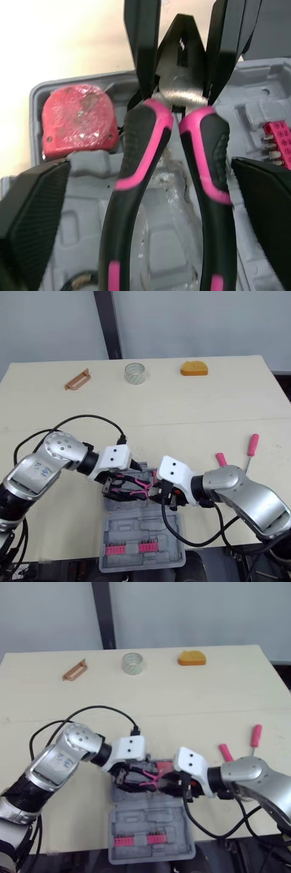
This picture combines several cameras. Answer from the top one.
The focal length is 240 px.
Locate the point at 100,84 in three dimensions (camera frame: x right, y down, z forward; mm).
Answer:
(-40, -54, 208)

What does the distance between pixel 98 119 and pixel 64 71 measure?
75 mm

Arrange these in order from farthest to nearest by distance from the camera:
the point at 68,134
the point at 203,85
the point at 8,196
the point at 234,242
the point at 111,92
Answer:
the point at 111,92, the point at 68,134, the point at 203,85, the point at 234,242, the point at 8,196

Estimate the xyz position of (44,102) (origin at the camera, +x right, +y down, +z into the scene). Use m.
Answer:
(-0.089, -0.038, 0.203)

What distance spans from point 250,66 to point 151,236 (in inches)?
6.85

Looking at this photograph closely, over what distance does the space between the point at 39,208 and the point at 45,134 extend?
0.422 ft

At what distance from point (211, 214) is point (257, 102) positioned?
15.7cm

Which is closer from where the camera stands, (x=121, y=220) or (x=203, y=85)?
(x=121, y=220)

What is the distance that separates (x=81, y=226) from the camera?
0.17 metres

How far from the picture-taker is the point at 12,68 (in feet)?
0.74

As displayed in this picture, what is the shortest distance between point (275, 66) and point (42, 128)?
0.717 feet

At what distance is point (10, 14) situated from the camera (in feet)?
0.81

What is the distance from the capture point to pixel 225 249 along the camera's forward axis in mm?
87

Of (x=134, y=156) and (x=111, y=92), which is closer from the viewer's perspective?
(x=134, y=156)

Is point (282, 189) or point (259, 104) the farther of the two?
point (259, 104)

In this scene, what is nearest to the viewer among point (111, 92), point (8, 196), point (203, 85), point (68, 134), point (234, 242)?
point (8, 196)

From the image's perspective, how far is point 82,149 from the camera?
18.4 centimetres

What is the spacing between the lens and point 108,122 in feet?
0.63

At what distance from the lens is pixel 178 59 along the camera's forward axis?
0.12 meters

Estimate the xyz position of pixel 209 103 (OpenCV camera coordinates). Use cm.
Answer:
(3.1, -2.0, 11.6)

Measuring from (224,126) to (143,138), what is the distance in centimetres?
3.5

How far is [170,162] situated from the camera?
195 mm

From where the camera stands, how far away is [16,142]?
201 millimetres
